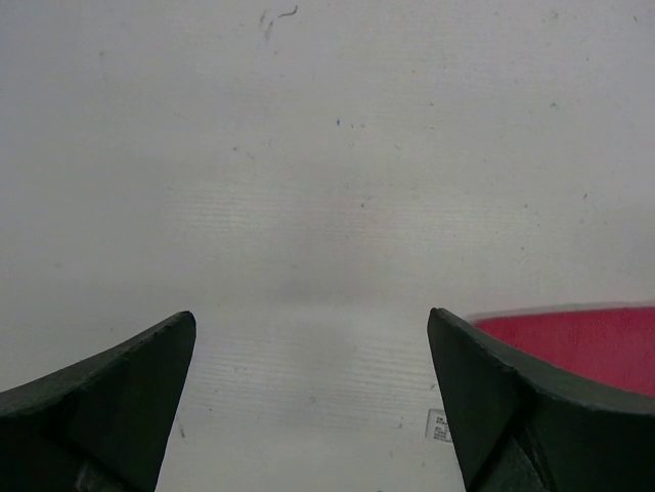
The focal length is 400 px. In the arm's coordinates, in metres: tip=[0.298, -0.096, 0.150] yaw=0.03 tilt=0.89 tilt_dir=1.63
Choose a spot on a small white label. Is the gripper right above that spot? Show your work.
Small white label: pixel (437, 429)
Where the gripper would land: (325, 292)
Gap right in the image ≈ 0.080 m
Gap up in the image ≈ -0.098 m
Image right, in the arm's axes = (cos(yaw), sin(yaw)) = (cos(0.03), sin(0.03)) = (1.000, 0.030)
Image up, in the arm's axes = (-sin(yaw), cos(yaw)) = (-0.030, 1.000)
Move = gap right × image right + gap up × image up = 0.080 × (1.000, 0.030) + (-0.098) × (-0.030, 1.000) = (0.083, -0.096) m
Goal = tip + move = (0.298, -0.096) + (0.083, -0.096) = (0.381, -0.192) m
Length of the move = √(0.083² + (-0.096)²) = 0.127 m
Lined up (within 0.02 m)? 0.127 ≥ 0.02, so no
